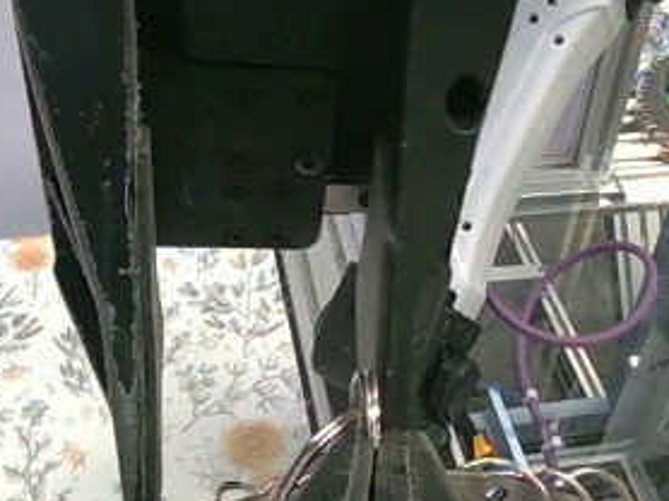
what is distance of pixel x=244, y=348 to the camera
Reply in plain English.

The distance from the camera to pixel x=244, y=348 is 26.6 inches.

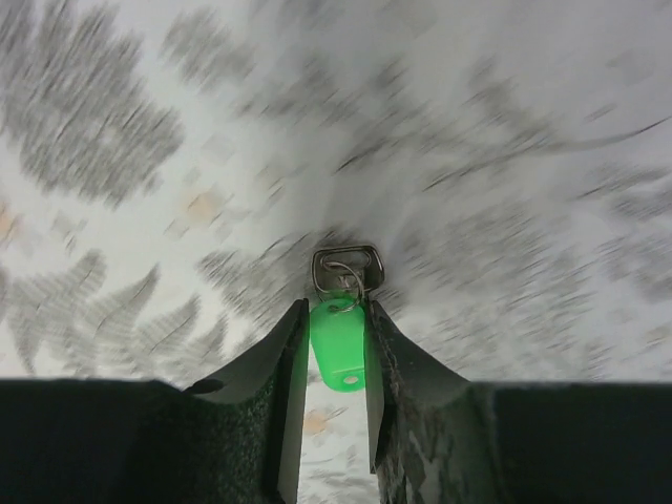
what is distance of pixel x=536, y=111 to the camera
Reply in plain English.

The distance from the camera to pixel x=536, y=111 is 4.2 inches.

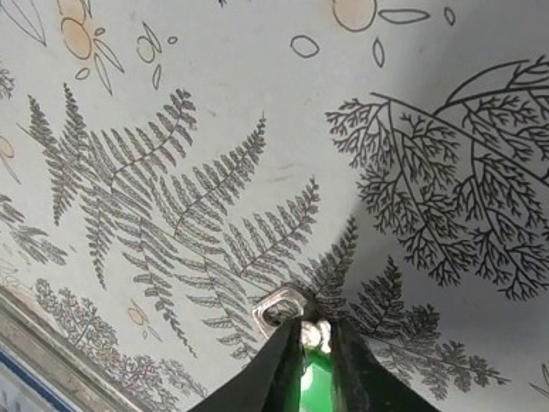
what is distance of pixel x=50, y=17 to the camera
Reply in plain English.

The distance from the camera to pixel x=50, y=17 is 6.1 inches.

